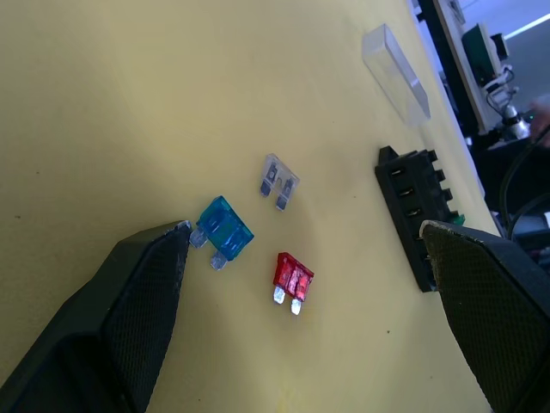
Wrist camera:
What's the depth of the red fuse at (293, 275) in this frame (centimeters)? Answer: 12.8
What's the depth of the teal fuse at (225, 229) in this frame (centimeters)? Answer: 10.9
What's the depth of the pale grey fuse at (278, 181) in this frame (centimeters)? Answer: 14.2
